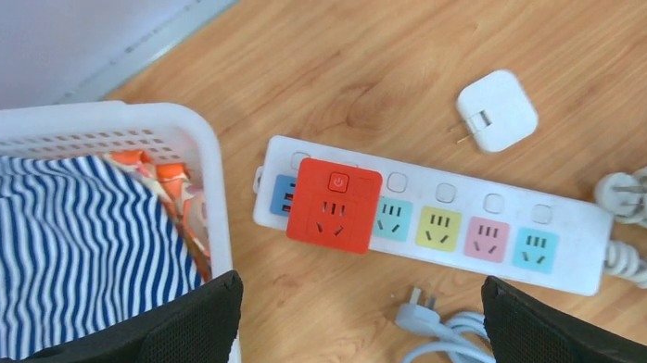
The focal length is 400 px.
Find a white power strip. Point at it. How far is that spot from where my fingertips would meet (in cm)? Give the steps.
Where the fingertips would meet: at (359, 276), depth ≈ 14.9 cm
White power strip: at (459, 221), depth ≈ 33.8 cm
Forward = object depth − fingertip depth = 33.8 − 14.9 = 18.9 cm
Right of the fingertips ≈ 8.3 cm
Down from the fingertips ≈ -2.2 cm
Distance = √(forward² + right² + down²) = √(18.9² + 8.3² + (-2.2)²) = 20.8 cm
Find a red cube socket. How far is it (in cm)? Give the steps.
Location: (336, 192)
Opposite edges: (294, 197), (375, 214)
Size in the image = √((375 − 294)² + (214 − 197)²) = 83 px
Real size ≈ 5.8 cm
Depth = focal length × real size / size in the image = 400 × 5.8 / 83 = 28.0 cm
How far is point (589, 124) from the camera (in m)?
0.368
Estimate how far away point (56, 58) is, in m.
0.346
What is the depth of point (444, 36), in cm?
37.0
